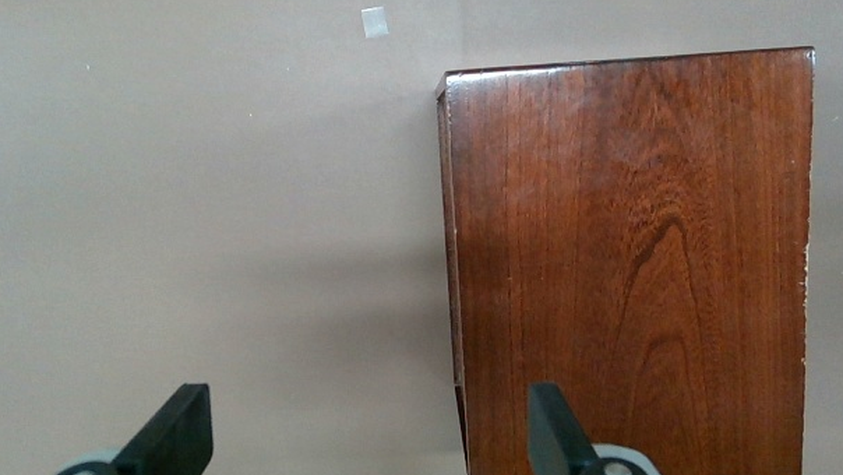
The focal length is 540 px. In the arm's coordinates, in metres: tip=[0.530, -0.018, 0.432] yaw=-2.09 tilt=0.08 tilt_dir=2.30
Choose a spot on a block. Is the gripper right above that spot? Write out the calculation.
Block: pixel (628, 197)
Spot straight below the gripper: (405, 192)
Gap right in the picture ≈ 0.165 m
Gap up in the picture ≈ 0.025 m
Picture right, in the arm's axes = (cos(yaw), sin(yaw)) = (cos(-2.09), sin(-2.09)) = (-0.496, -0.868)
Picture up, in the arm's axes = (-sin(yaw), cos(yaw)) = (0.868, -0.496)
Move = gap right × picture right + gap up × picture up = 0.165 × (-0.496, -0.868) + 0.025 × (0.868, -0.496) = (-0.060, -0.156) m
Goal = tip + move = (0.530, -0.018) + (-0.060, -0.156) = (0.470, -0.174) m
Length of the move = √((-0.060)² + (-0.156)²) = 0.167 m
Lined up (within 0.02 m)? 0.167 ≥ 0.02, so no
